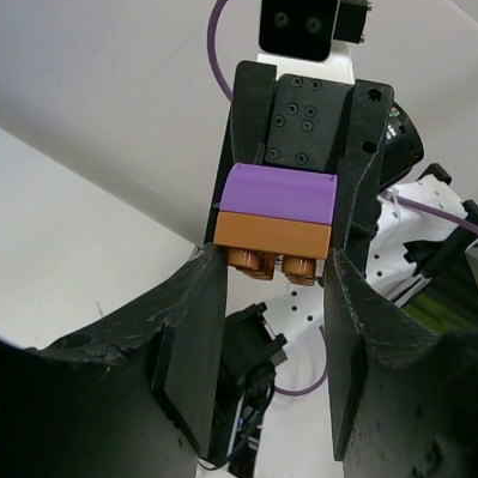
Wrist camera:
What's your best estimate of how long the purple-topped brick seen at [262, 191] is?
3.2 centimetres

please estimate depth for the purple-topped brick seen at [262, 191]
13.8 centimetres

